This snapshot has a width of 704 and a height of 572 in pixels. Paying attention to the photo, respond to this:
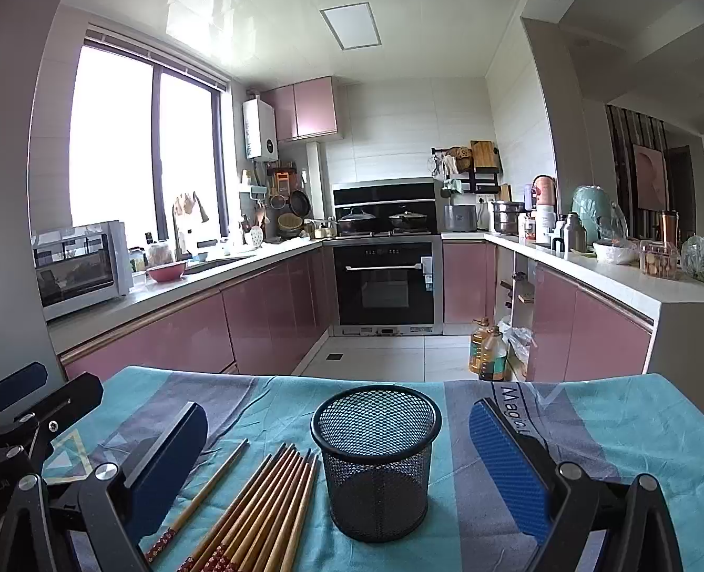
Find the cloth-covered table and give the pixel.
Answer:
[650, 456]

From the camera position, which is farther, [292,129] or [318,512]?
[292,129]

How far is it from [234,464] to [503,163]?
2918mm

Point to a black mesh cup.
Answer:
(375, 469)

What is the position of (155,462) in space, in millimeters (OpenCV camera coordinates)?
(-51, 45, 64)

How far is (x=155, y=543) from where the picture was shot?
16.5 cm

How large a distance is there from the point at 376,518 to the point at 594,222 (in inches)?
64.74

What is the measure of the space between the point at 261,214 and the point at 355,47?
1.54 m

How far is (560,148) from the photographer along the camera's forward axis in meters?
1.41

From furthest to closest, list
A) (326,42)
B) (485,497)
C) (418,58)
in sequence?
1. (418,58)
2. (326,42)
3. (485,497)

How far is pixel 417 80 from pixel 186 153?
2108mm

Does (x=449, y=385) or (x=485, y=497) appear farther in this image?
(x=449, y=385)

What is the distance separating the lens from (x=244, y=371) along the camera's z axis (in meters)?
1.31

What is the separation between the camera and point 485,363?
1.69 metres

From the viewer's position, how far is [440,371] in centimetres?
192.3

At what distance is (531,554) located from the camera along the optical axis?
145 mm

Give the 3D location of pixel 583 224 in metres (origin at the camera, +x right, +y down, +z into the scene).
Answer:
(1.156, -0.336, 1.296)

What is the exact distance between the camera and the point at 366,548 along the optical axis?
181 mm

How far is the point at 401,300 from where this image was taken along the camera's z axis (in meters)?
2.49
